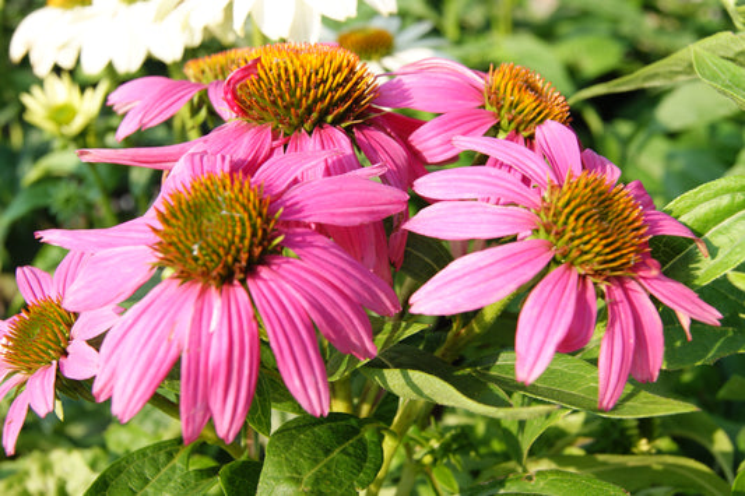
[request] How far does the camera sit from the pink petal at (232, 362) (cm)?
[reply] 30.0 cm.
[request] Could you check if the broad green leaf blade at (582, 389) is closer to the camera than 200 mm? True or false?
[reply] False.
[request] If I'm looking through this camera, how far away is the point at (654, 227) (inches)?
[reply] 14.0 in.
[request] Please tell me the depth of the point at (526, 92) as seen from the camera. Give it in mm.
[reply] 388 mm.
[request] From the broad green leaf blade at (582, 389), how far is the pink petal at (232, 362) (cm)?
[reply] 11.6 cm.
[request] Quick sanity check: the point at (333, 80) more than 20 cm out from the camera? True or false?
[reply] True.
